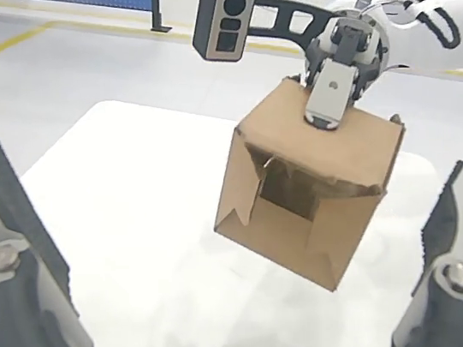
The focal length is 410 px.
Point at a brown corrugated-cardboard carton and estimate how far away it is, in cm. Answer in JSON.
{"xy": [300, 196], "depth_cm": 21.6}
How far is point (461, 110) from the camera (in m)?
2.48
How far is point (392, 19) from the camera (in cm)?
36.2
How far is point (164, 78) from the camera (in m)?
2.42
